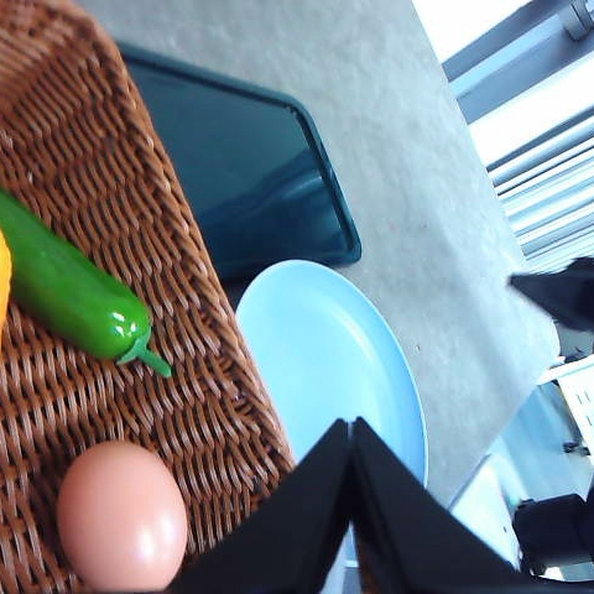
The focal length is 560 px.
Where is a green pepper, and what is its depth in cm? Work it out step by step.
Position in the image: (60, 287)
Opposite edges: (15, 299), (66, 241)
Apparent size = sqrt((66 - 15)^2 + (299 - 241)^2) = 77 px
Real size ≈ 3.0 cm
Depth = focal length * real size / apparent size = 560 * 3.0 / 77 = 21.8 cm
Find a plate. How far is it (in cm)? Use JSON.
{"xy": [329, 358], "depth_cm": 42.3}
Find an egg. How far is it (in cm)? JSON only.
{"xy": [123, 519], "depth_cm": 20.5}
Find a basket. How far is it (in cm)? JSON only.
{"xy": [42, 99], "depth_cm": 26.9}
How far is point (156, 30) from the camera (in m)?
0.40
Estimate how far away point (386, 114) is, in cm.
71.6
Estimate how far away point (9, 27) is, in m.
0.25
